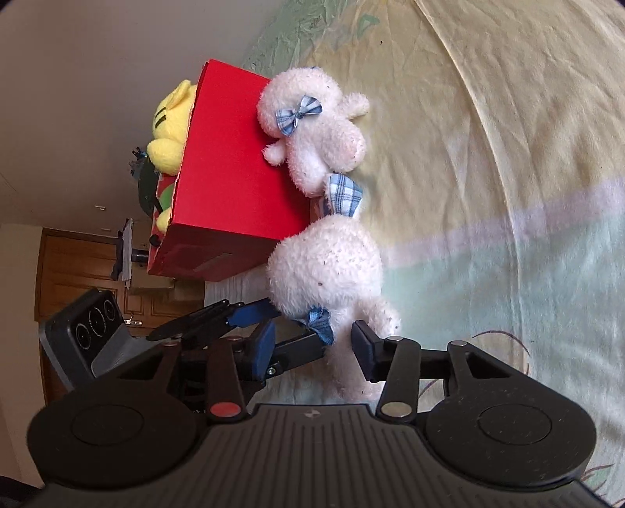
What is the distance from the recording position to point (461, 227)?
0.493 ft

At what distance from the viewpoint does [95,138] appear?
875mm

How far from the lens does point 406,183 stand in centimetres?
18.8

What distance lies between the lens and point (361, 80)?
0.782 ft

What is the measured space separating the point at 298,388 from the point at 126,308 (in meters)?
2.74

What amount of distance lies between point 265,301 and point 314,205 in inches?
4.02

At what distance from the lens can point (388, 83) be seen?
21.0 cm

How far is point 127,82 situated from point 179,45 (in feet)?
0.78

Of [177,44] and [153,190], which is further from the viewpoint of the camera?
[153,190]

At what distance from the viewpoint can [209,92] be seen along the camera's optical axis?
0.24 meters

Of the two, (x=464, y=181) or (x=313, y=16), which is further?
(x=313, y=16)

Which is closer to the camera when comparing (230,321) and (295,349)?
(295,349)

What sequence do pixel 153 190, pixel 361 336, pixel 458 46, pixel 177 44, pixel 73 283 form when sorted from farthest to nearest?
pixel 73 283 → pixel 153 190 → pixel 177 44 → pixel 458 46 → pixel 361 336

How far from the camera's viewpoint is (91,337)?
0.15 metres

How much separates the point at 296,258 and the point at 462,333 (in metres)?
0.10

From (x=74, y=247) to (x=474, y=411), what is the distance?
3099 mm

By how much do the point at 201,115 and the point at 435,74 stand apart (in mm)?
202

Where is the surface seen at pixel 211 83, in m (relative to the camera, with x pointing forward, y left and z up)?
(0.245, 0.103, 0.172)

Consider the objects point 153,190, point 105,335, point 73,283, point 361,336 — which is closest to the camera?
point 361,336

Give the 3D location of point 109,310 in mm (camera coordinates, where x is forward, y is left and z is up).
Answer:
(193, 167, -46)

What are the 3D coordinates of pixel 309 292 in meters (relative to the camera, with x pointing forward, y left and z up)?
(0.163, 0.003, -0.022)

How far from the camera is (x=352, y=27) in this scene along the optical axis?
10.18 inches

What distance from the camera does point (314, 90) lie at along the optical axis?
0.22 metres
